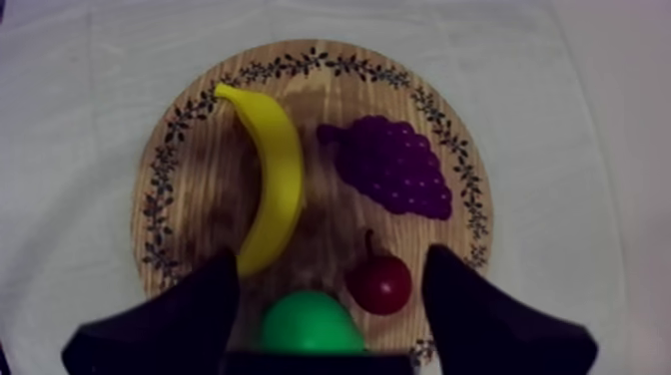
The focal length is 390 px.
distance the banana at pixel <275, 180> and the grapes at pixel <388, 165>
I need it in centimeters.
8.2 centimeters or so.

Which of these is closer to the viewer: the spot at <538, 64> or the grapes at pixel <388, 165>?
The grapes at pixel <388, 165>.

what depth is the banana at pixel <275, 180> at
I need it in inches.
The depth is 10.6 inches.

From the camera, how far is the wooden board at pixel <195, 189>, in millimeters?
About 281 millimeters.

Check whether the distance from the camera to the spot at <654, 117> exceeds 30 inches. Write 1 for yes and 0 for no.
0

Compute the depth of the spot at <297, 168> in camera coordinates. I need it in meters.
Somewhere near 0.274 meters.

